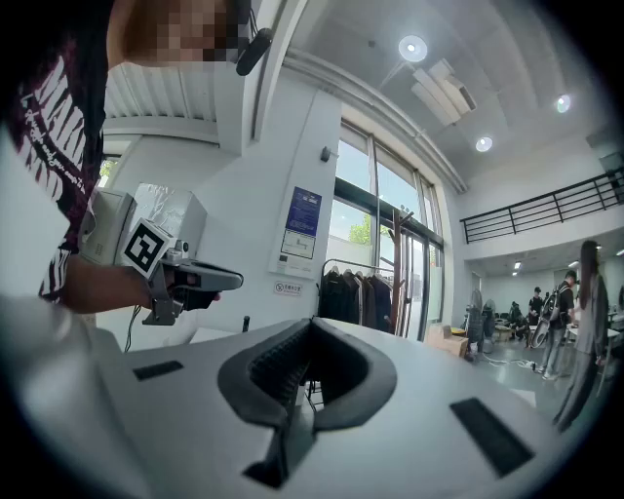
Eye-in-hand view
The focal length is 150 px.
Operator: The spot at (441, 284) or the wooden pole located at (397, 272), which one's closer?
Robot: The wooden pole located at (397, 272)
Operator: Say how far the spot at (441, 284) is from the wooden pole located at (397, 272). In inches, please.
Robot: Approx. 143.1 inches
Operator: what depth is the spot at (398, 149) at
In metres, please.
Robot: Approx. 2.847 metres
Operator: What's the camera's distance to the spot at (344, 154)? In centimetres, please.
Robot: Approx. 227.3 centimetres
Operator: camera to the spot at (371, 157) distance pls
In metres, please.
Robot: Approx. 2.464 metres
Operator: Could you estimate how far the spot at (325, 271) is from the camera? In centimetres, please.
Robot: Approx. 138.4 centimetres
